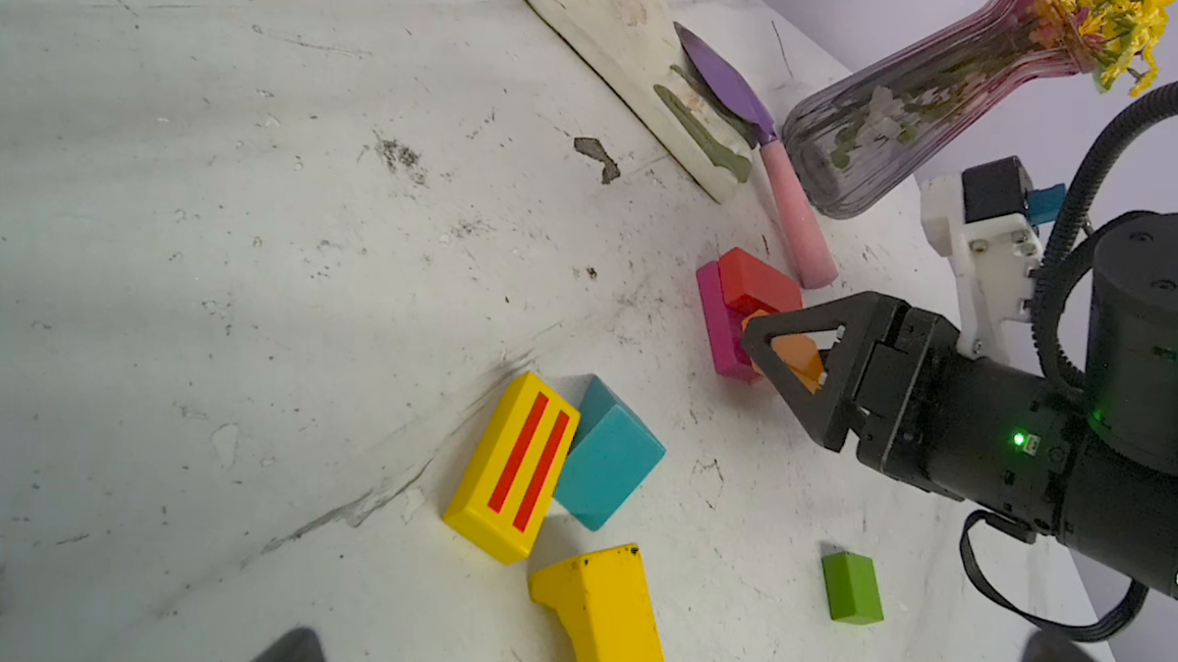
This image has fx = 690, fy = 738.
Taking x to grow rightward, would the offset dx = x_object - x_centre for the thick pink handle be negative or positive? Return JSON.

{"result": "positive"}

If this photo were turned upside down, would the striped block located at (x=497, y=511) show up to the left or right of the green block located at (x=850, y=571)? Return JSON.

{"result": "right"}

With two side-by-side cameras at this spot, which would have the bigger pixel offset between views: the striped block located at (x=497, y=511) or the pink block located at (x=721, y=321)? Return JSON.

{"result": "the striped block"}

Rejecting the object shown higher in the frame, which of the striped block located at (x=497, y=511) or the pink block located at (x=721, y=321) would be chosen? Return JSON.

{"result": "the striped block"}

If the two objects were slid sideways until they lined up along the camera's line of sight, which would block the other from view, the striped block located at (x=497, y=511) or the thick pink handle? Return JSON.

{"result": "the striped block"}

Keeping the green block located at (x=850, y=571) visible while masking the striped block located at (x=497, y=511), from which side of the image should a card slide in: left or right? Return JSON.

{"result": "left"}

